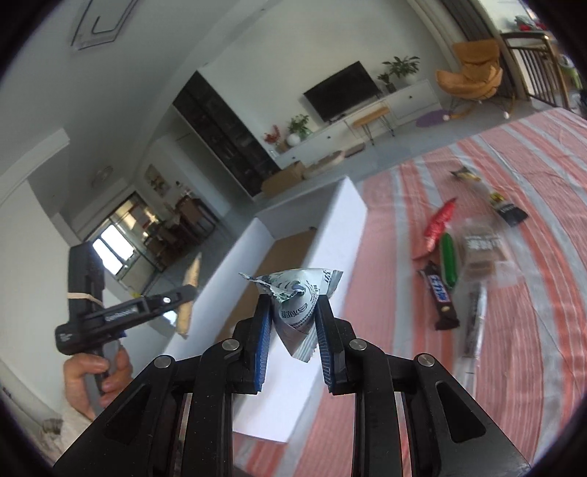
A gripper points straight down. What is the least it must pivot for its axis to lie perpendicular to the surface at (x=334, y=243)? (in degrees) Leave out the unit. 88
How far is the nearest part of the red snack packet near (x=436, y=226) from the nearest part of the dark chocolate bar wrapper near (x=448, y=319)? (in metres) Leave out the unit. 0.012
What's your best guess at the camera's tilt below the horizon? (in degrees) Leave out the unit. 24
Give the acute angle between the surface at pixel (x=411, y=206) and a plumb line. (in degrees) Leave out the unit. 90
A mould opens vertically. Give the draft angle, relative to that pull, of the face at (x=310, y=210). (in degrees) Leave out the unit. 4
